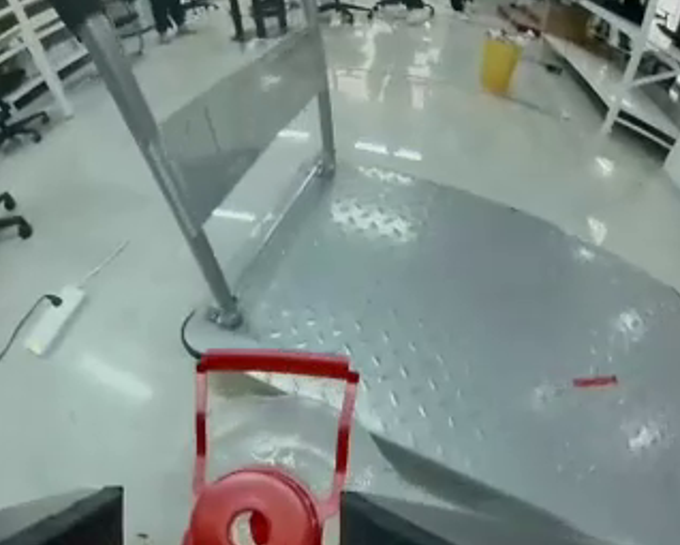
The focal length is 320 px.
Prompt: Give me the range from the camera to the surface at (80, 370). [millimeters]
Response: 621 mm from the camera.

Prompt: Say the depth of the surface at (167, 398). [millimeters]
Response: 612 mm, roughly.

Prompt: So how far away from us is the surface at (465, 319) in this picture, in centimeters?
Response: Maybe 59.5 cm.

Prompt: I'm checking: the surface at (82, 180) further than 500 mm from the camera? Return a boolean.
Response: true

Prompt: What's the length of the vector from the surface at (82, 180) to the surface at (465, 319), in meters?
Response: It comes to 1.585 m.

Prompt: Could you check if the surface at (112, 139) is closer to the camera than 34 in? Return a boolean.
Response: false

